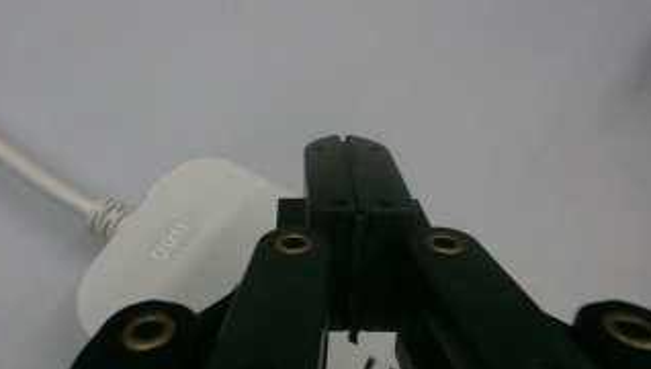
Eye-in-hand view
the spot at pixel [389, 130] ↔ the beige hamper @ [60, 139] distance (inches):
Not in frame.
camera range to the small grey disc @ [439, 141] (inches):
Not visible.
the spot at pixel [103, 85] depth (from camera) (inches):
8
the spot at pixel [68, 21] observed depth (inches):
8
